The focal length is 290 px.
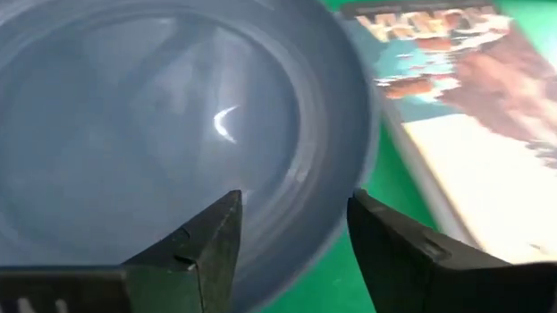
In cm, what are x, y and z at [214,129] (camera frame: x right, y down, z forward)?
(-3.2, -1.4, 14.6)

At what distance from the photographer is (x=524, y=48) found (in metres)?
0.203

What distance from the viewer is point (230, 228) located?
85 millimetres

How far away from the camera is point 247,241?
0.407 feet

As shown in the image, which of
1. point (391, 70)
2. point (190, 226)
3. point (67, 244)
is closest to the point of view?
point (190, 226)

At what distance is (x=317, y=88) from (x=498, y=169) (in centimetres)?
10.2

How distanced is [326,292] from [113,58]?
164mm

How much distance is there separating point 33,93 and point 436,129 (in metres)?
0.216

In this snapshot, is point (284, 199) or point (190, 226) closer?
point (190, 226)

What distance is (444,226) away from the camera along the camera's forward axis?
0.460 feet

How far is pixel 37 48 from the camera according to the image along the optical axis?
16.2cm

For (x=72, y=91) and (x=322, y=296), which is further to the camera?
(x=72, y=91)

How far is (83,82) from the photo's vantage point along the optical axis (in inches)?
6.03

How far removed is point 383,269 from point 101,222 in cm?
11.3

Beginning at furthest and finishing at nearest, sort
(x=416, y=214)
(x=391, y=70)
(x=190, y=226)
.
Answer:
(x=391, y=70) → (x=416, y=214) → (x=190, y=226)

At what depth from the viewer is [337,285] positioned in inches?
4.94

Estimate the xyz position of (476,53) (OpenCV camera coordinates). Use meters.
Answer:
(0.132, -0.069, 0.194)

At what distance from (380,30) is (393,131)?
7.6 centimetres

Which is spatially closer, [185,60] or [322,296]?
[322,296]

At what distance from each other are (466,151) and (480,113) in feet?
0.108

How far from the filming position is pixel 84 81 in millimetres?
154

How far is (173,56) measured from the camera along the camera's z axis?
163 millimetres

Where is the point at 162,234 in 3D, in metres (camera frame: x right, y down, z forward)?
(-0.050, 0.033, 0.123)
